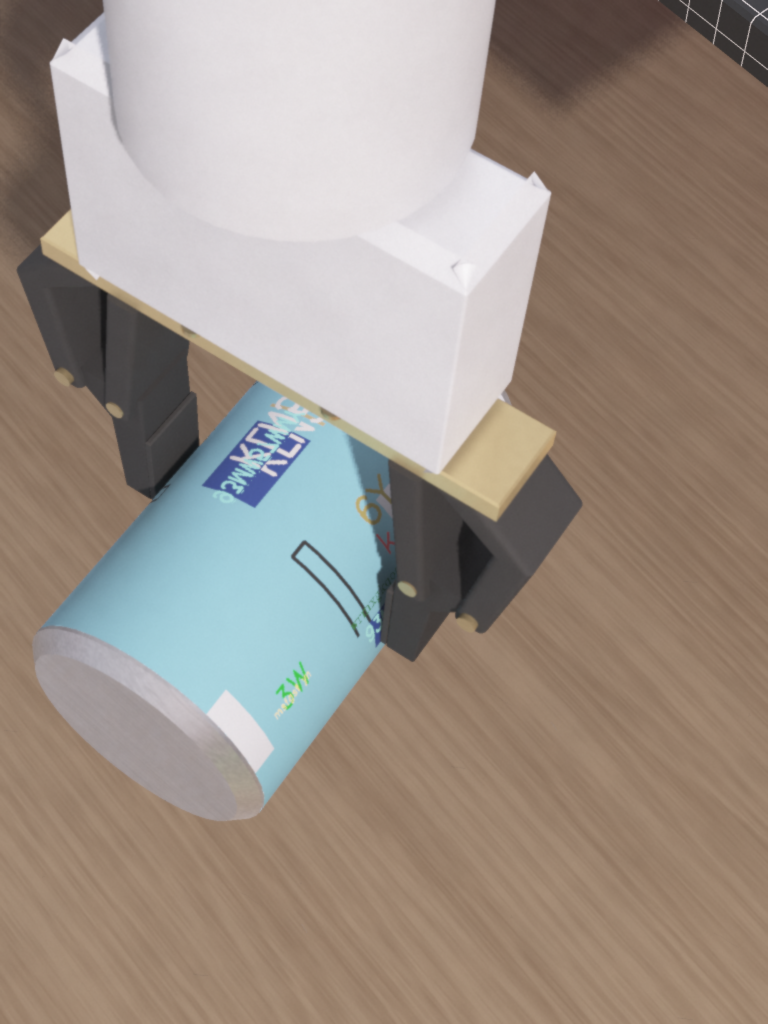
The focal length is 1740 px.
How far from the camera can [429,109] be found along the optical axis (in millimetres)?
263

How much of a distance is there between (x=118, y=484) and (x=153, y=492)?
50.00 inches

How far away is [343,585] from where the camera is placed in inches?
15.64

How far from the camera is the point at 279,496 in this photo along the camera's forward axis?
1.303ft

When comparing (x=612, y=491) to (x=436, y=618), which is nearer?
(x=436, y=618)

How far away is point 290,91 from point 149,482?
0.186 m

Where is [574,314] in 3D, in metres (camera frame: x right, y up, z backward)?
(0.193, 0.200, -1.766)

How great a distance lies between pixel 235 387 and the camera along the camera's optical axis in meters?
1.731

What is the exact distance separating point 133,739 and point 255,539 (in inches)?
2.18

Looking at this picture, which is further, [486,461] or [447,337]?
[486,461]

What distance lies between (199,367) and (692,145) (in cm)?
58.7

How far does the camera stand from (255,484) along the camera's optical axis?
0.399 meters

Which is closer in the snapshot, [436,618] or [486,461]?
[486,461]

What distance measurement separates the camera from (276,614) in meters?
0.387

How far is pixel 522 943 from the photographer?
1.457m

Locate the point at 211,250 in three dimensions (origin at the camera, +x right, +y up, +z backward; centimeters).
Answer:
(-3.2, 4.8, -31.8)

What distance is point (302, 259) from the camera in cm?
30.3
